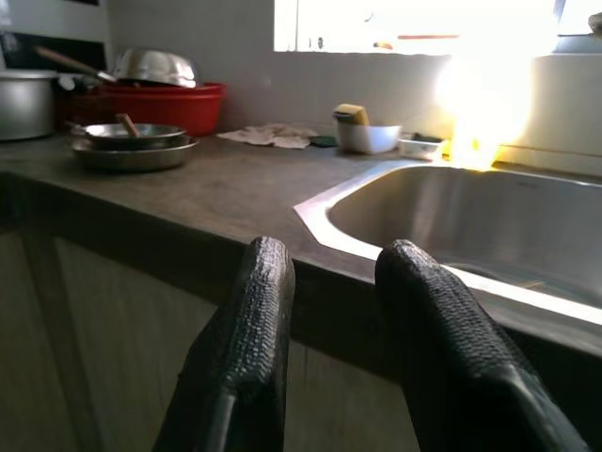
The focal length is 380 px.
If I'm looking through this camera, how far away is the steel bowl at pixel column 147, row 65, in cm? Looks like 82.4 cm.
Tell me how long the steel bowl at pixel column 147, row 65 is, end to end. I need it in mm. Roughly 168 mm.
